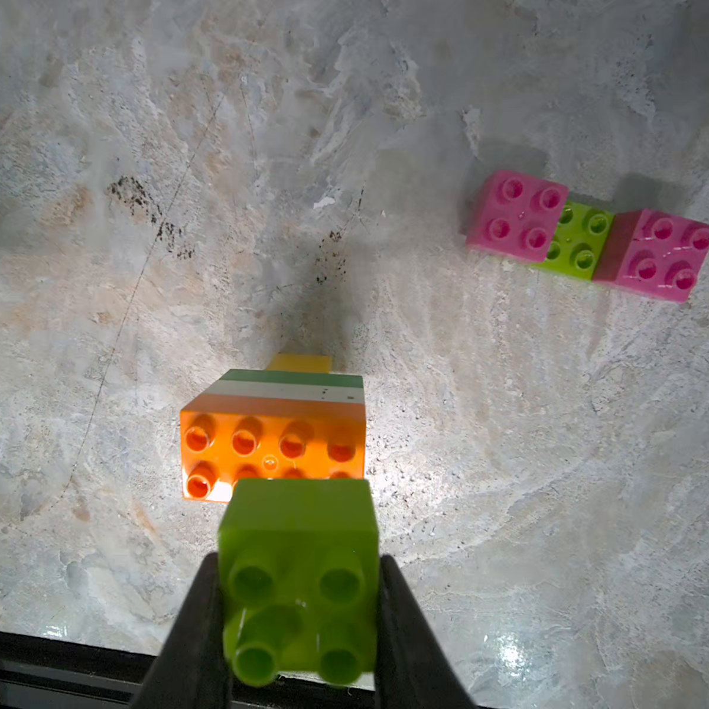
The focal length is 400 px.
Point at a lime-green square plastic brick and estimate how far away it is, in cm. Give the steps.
Position in the image: (296, 527)
Edge pixels: (221, 583), (377, 580)
Size in the image = sqrt((377 - 221)^2 + (583 - 580)^2) = 156 px
True size ≈ 3.1 cm
Depth = focal length * true size / size in the image = 400 * 3.1 / 156 = 7.9 cm
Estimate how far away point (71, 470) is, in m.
0.246
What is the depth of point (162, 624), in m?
0.261
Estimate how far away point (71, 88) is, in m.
0.208
